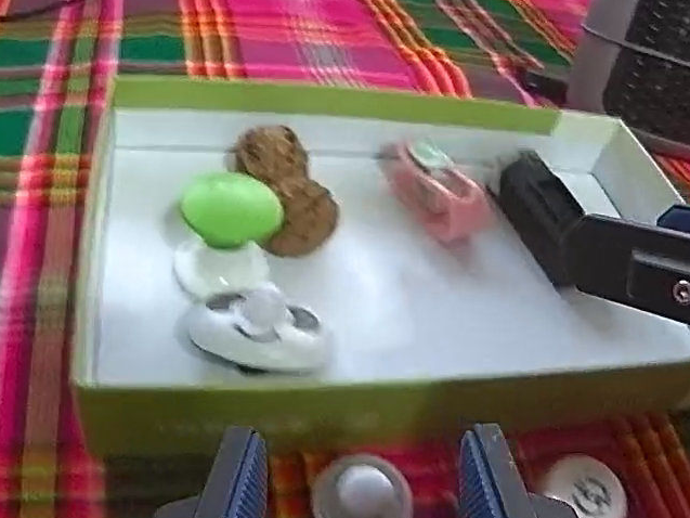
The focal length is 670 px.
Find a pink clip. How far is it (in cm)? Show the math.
Pixel: (443, 199)
Opposite edges: (390, 145), (476, 231)
Span in the image = √((476 - 390)² + (231 - 145)²) = 122 px
Real span ≈ 5.0 cm
Depth = focal length · real span / span in the image = 670 · 5.0 / 122 = 27.5 cm
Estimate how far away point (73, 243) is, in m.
0.23
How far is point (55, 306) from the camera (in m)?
0.20
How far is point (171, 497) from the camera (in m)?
0.17
